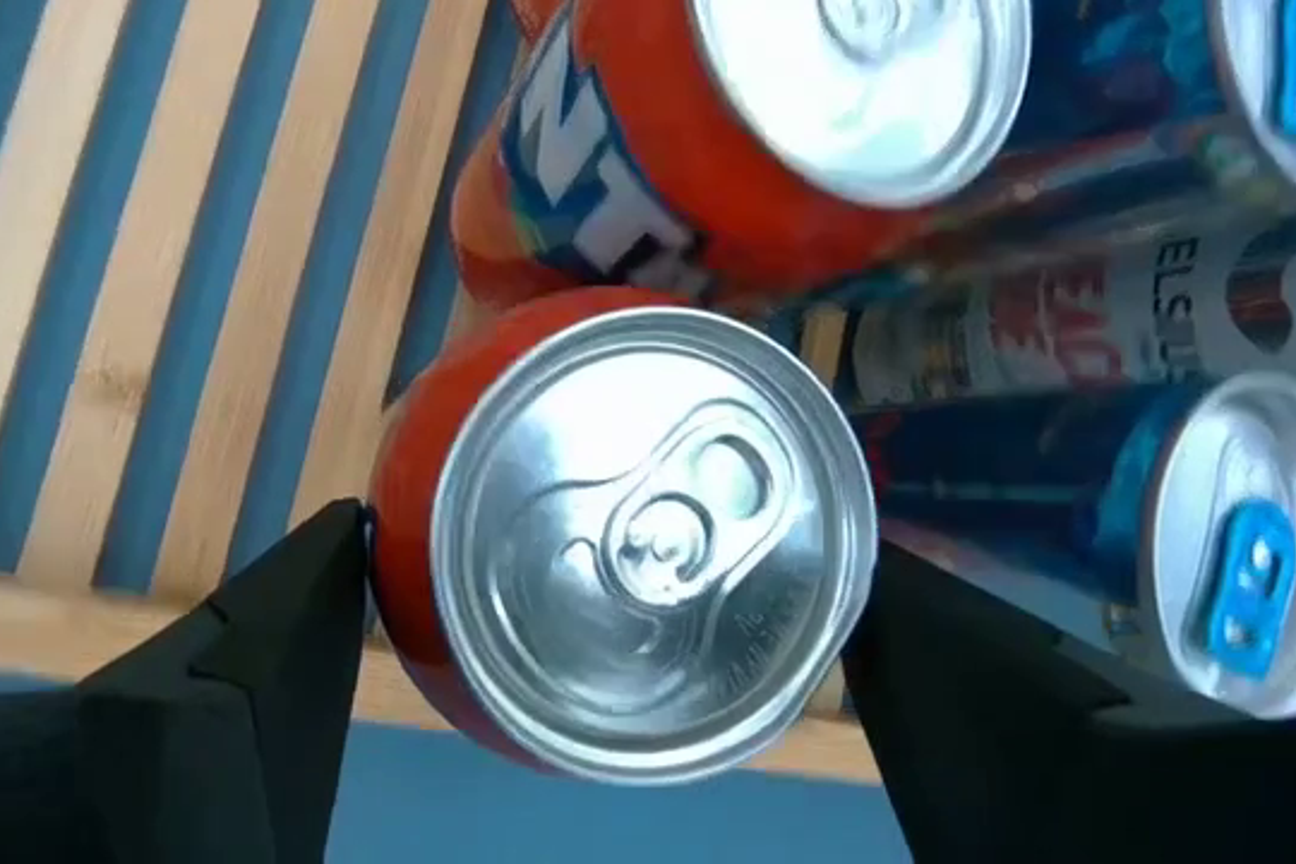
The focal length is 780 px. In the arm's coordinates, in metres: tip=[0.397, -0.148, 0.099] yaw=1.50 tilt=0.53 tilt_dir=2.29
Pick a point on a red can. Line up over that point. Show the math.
Red can: pixel (620, 534)
Going straight down, the gripper lands at: (625, 564)
Gap right in the picture ≈ -0.013 m
Gap up in the picture ≈ 0.007 m
Picture right, in the arm's axes = (cos(yaw), sin(yaw)) = (cos(1.50), sin(1.50)) = (0.071, 0.997)
Picture up, in the arm's axes = (-sin(yaw), cos(yaw)) = (-0.997, 0.071)
Move = gap right × picture right + gap up × picture up = -0.013 × (0.071, 0.997) + 0.007 × (-0.997, 0.071) = (-0.008, -0.012) m
Goal = tip + move = (0.397, -0.148) + (-0.008, -0.012) = (0.389, -0.160) m
Length of the move = √((-0.008)² + (-0.012)²) = 0.014 m
Already lined up (within 0.02 m)? 0.014 < 0.02, so yes
